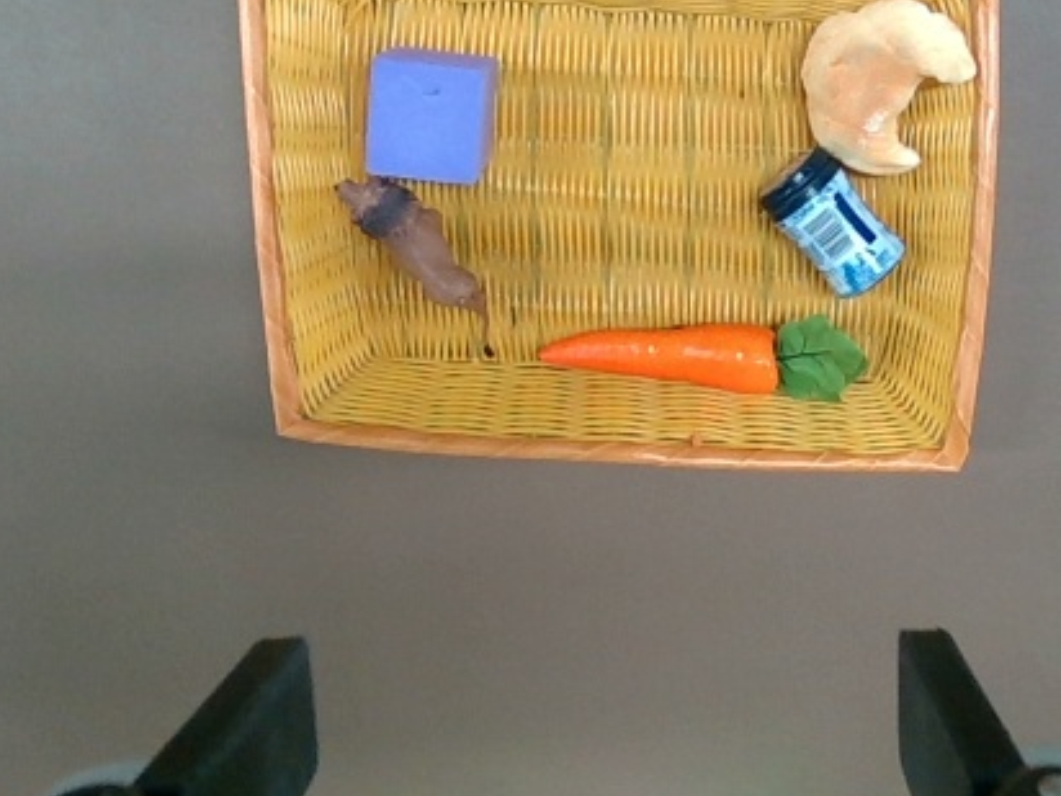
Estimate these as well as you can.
Q: which is tinier in reality, the purple cube at [431, 101] or the yellow wicker tray at [650, 50]? Format: JSON
A: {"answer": "purple cube"}
Q: Versus the purple cube at [431, 101], is the carrot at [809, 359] further right or further left in the image? Format: JSON
A: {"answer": "right"}
Q: If the robot picked up the purple cube at [431, 101], would it need to carry it left or right to reach the yellow wicker tray at [650, 50]? Format: JSON
A: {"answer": "right"}
Q: With respect to the picture, does the carrot head down or up to reach the purple cube at [431, 101]? Format: JSON
A: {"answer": "up"}
Q: vertically in the picture, does the carrot go down or up to reach the yellow wicker tray at [650, 50]? Format: JSON
A: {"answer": "up"}
